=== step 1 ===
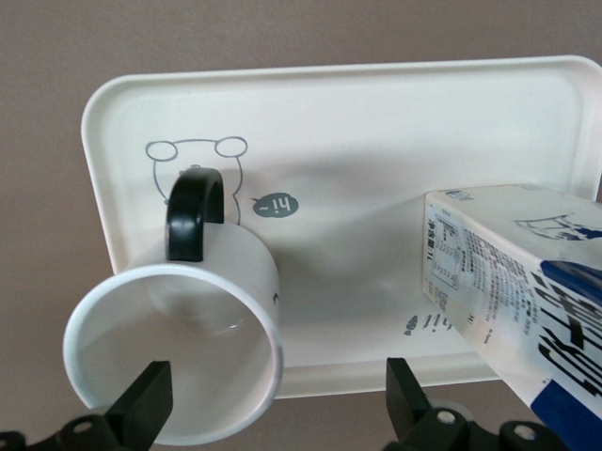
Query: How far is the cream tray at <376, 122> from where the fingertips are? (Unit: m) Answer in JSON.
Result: {"answer_m": 0.147}
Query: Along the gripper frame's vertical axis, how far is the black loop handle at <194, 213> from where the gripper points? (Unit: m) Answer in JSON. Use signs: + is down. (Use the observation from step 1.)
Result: {"down_m": -0.070}
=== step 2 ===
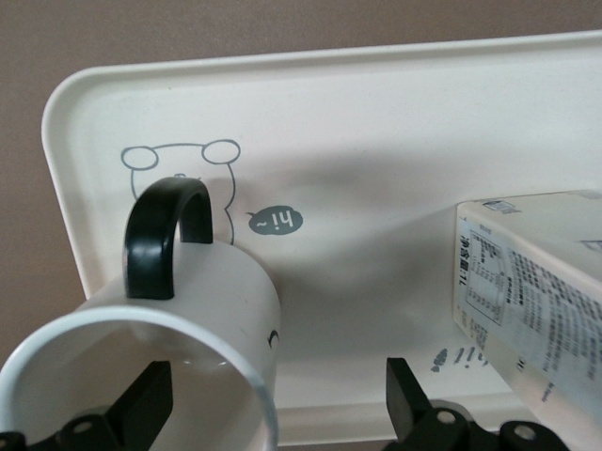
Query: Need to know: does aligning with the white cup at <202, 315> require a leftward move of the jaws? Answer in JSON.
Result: {"answer": true}
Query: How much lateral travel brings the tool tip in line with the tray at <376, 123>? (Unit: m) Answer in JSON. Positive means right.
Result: {"right_m": 0.046}
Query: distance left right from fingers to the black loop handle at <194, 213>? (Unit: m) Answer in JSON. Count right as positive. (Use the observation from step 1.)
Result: {"right_m": -0.036}
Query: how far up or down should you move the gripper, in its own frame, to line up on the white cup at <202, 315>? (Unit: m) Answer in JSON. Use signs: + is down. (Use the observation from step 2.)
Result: {"down_m": -0.038}
